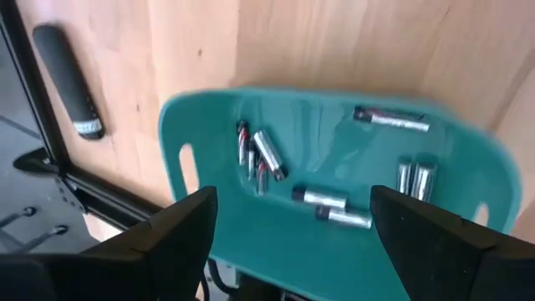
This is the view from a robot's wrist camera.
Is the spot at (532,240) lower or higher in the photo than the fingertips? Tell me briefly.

The spot at (532,240) is lower in the photo.

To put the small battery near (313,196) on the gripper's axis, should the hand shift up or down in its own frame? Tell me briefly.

Go down.

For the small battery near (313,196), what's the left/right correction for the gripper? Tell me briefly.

Probably 2.9 centimetres to the right.

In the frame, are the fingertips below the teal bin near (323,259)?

No.

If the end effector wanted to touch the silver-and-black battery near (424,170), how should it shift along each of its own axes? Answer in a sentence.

You'd move 10.1 centimetres to the right, 2.2 centimetres down and 8.2 centimetres forward.

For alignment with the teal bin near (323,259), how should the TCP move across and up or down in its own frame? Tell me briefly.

Move 3.6 centimetres to the right and 11.1 centimetres down.

